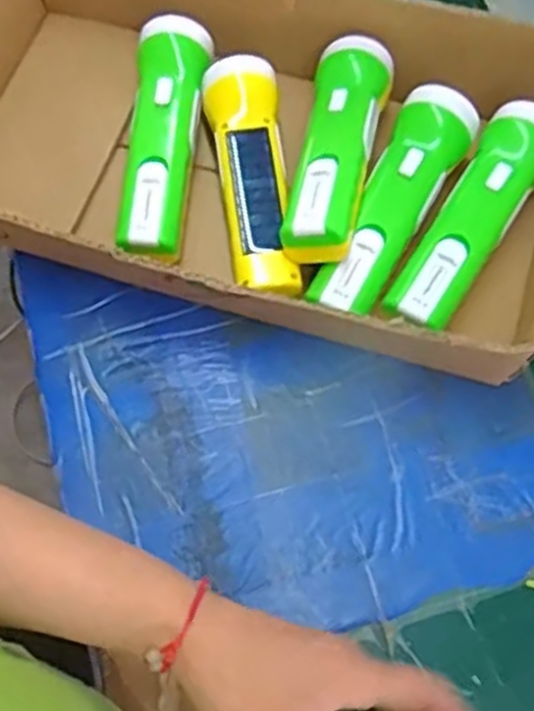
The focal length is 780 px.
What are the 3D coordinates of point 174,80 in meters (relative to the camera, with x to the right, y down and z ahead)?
(-0.064, -0.187, 0.556)

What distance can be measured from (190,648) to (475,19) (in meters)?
0.446

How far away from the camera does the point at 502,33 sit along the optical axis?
1.783 feet

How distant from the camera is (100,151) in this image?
22.73 inches

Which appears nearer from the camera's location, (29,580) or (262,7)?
(29,580)

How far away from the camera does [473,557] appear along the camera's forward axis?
0.465 metres

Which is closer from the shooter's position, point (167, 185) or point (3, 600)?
point (3, 600)

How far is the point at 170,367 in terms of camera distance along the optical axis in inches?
20.31

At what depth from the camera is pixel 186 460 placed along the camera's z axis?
1.604 feet

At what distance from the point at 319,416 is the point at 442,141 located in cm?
20.2

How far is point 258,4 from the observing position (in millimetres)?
580

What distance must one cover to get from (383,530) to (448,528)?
0.040 metres

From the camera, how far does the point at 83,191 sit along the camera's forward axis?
56.4cm

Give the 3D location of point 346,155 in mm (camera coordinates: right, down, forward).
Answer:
(50, -126, 511)

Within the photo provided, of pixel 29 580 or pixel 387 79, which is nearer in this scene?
pixel 29 580

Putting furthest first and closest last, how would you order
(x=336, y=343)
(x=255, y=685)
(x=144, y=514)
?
(x=336, y=343) → (x=144, y=514) → (x=255, y=685)

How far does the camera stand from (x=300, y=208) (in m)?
0.491

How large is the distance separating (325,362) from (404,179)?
0.425 feet

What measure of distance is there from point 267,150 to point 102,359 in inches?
7.09

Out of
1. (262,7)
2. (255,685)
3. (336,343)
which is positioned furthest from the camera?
(262,7)

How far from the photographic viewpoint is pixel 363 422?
1.642 feet

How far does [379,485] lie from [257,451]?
8.0 centimetres

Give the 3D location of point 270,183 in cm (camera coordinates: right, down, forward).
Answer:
(0.2, -11.4, 53.8)
